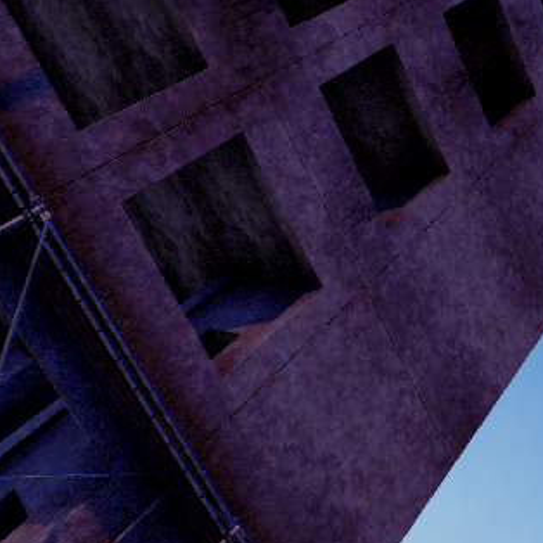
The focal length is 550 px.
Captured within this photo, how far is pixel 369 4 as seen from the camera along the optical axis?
971cm

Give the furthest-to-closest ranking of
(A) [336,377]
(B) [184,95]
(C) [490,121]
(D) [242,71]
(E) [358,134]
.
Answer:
(C) [490,121] → (E) [358,134] → (A) [336,377] → (D) [242,71] → (B) [184,95]

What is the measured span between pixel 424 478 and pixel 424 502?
400 mm

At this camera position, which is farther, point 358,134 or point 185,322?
point 358,134

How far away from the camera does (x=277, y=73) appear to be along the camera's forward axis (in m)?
8.66

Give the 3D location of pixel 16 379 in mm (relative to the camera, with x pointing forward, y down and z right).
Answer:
(14290, 2458, -6122)

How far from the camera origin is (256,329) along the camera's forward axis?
1022cm

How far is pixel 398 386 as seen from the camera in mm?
10373

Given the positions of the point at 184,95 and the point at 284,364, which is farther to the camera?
the point at 284,364

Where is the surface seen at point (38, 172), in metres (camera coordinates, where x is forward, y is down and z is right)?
(6.83, -1.26, -2.87)

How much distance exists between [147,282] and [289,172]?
9.46ft

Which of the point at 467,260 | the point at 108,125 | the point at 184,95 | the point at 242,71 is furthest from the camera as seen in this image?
the point at 467,260

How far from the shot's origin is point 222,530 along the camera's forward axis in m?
6.50

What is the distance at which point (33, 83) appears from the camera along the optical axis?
670 cm

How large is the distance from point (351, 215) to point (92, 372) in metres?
4.83

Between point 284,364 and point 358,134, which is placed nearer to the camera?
point 284,364

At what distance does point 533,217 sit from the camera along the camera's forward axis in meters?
12.7

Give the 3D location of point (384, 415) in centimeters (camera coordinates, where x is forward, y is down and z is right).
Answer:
(1020, 241, 198)

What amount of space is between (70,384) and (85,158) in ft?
9.22

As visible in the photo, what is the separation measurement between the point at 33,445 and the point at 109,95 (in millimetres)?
7214

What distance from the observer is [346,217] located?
31.4 feet

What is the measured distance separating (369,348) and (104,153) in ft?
18.2

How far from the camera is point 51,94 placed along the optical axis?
682 cm
